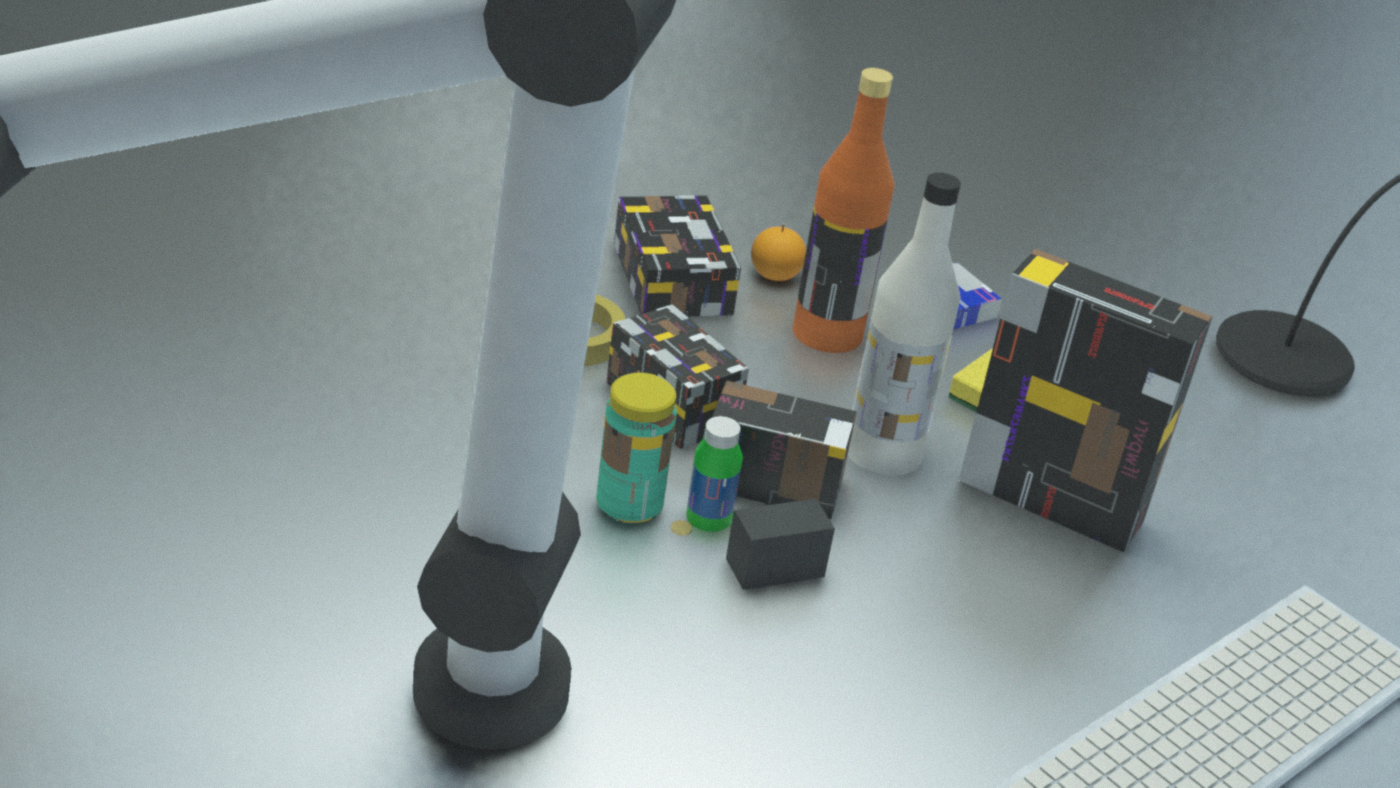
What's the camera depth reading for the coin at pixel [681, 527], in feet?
5.4 feet.

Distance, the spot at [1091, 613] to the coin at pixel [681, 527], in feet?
1.2 feet.

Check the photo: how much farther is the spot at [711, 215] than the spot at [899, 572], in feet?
1.2 feet.

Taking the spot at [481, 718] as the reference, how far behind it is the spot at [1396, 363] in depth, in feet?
2.1 feet.

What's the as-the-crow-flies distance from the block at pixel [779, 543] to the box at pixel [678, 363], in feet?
0.8 feet.

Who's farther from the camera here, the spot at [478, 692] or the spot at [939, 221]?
The spot at [939, 221].

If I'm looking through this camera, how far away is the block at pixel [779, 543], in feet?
5.1 feet.

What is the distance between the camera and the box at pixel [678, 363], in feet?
5.7 feet.

